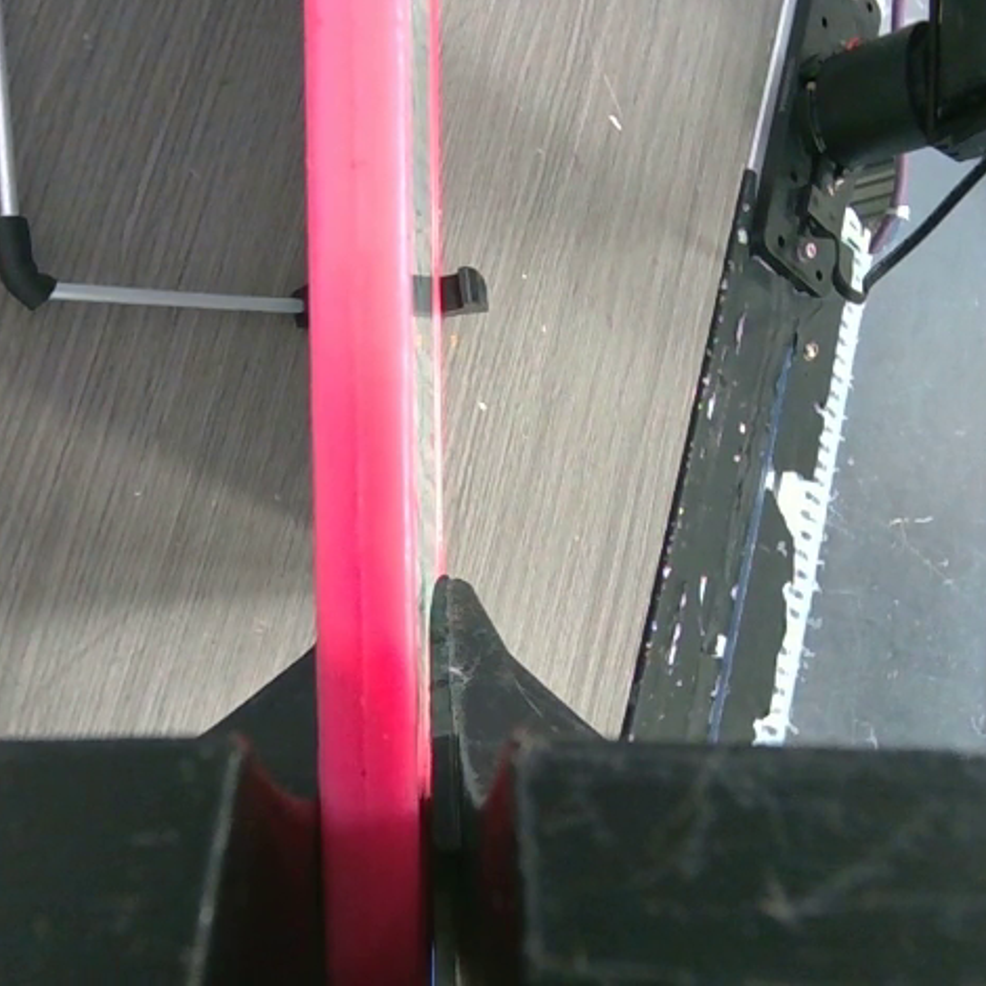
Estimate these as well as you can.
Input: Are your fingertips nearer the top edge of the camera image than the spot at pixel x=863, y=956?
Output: yes
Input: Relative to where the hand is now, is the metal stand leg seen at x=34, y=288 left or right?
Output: left
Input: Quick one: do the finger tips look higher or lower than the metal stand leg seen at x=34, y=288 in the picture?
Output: lower
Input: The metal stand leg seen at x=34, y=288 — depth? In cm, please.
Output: 26.4
